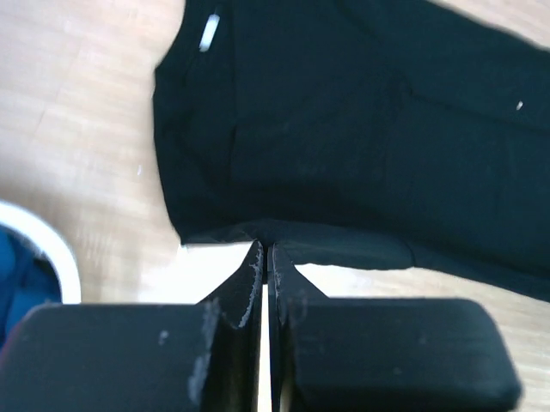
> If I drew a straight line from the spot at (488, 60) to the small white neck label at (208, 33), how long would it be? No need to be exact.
14 inches.
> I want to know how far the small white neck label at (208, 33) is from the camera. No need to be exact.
14 inches.
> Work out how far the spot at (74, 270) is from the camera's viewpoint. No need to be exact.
11 inches.
